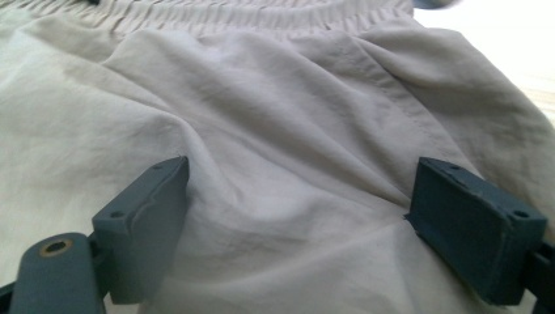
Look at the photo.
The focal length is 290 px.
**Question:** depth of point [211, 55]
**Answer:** Around 16.2 cm

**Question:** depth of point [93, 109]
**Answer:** Around 13.2 cm

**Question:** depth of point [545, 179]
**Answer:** Around 9.0 cm

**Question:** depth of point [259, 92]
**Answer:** Around 13.6 cm

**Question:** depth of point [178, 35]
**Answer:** Around 17.0 cm

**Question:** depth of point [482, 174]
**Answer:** Around 10.3 cm

